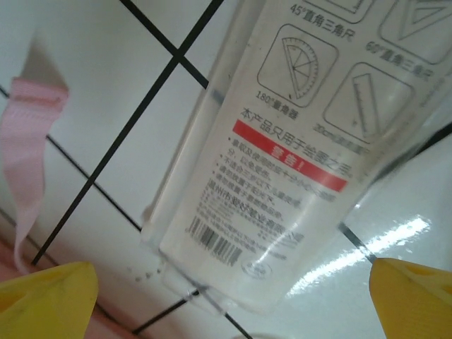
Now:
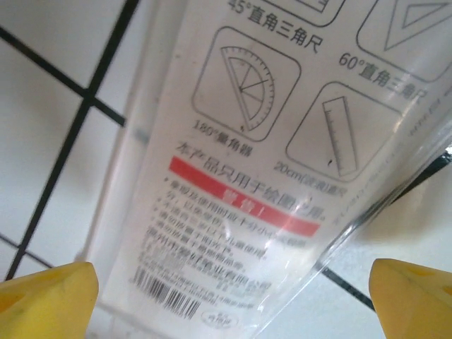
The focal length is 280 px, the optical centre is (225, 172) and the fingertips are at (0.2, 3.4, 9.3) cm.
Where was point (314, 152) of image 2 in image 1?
[345, 117]
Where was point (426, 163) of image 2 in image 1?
[434, 130]
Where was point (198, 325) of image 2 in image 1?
[238, 272]
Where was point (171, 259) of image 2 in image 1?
[224, 208]
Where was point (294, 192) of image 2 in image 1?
[328, 150]
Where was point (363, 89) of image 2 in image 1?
[383, 68]
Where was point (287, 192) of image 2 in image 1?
[322, 150]
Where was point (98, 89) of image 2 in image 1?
[187, 51]
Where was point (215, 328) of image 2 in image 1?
[252, 277]
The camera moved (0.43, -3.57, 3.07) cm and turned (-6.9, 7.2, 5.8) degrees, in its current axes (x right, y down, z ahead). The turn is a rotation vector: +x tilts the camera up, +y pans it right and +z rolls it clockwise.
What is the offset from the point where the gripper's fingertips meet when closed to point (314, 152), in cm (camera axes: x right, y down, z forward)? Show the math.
Match in image 1: (345, 117)
Lens distortion: small
Corrected for the turn = (345, 117) rotated by (6.9, -7.2, -5.8) degrees = (301, 74)
Shift in y = 74 - 152 = -78 px
Pixels from centre = 74 - 172 = -98 px
Depth = (focal length * move down - pixels from centre * move ahead) / shift = (280 * (-3.57) - (-98) * 3.07) / (-78) = (-999.6 - (-300.86)) / (-78) = -698.74 / (-78) = 9.0 cm
Right of the camera = (x - centre x) * depth / focal length = (314 - 225) * 9.0 / 280 = 2.9 cm
Down from the camera = (y - centre y) * depth / focal length = (152 - 172) * 9.0 / 280 = -0.6 cm
Offset = (right, down, depth) - fingertips = (2.9, -0.6, 9.0) - (0.2, 3.4, 9.3) = (2.7, -4.0, -0.3) cm
Between the fingers? no
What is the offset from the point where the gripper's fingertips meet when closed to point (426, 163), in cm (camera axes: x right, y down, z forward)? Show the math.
Match in image 1: (434, 130)
Lens distortion: small
Corrected for the turn = (434, 130) rotated by (6.9, -7.2, -5.8) degrees = (382, 81)
Shift in y = 81 - 163 = -82 px
Pixels from centre = 81 - 172 = -91 px
Depth = (focal length * move down - pixels from centre * move ahead) / shift = (280 * (-3.57) - (-91) * 3.07) / (-82) = (-999.6 - (-279.37)) / (-82) = -720.23 / (-82) = 8.8 cm
Right of the camera = (x - centre x) * depth / focal length = (426 - 225) * 8.8 / 280 = 6.3 cm
Down from the camera = (y - centre y) * depth / focal length = (163 - 172) * 8.8 / 280 = -0.3 cm
Offset = (right, down, depth) - fingertips = (6.3, -0.3, 8.8) - (0.2, 3.4, 9.3) = (6.1, -3.7, -0.5) cm
Between the fingers? no
